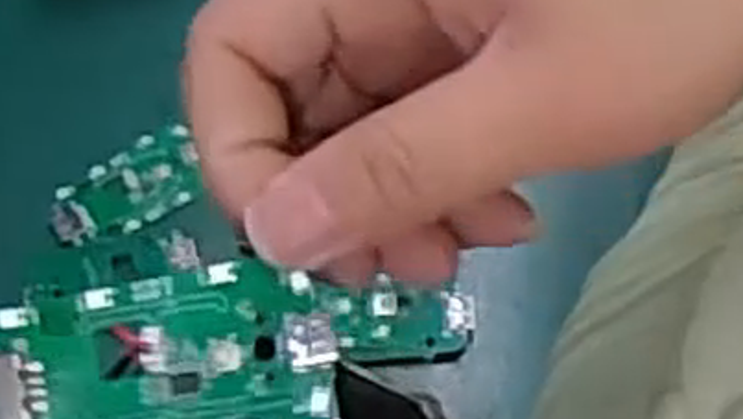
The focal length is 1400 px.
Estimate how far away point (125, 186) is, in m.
0.53
